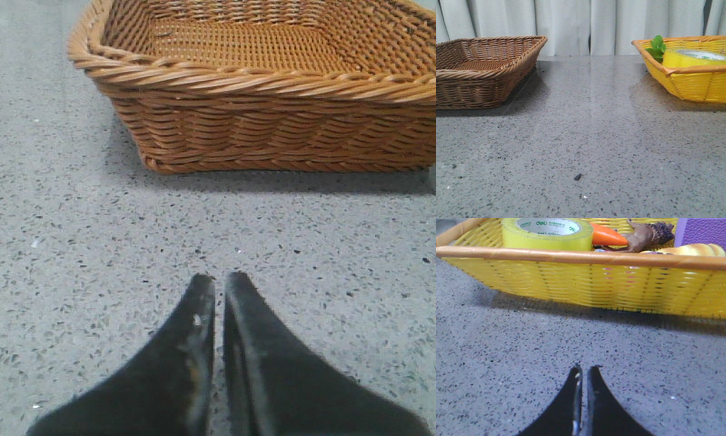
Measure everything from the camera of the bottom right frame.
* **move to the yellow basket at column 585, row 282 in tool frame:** right 0.1 inches / up 1.4 inches / forward 3.7 inches
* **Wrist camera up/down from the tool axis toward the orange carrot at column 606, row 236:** up
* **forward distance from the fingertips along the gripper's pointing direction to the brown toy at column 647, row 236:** 10.3 inches
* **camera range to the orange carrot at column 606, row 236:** 12.7 inches
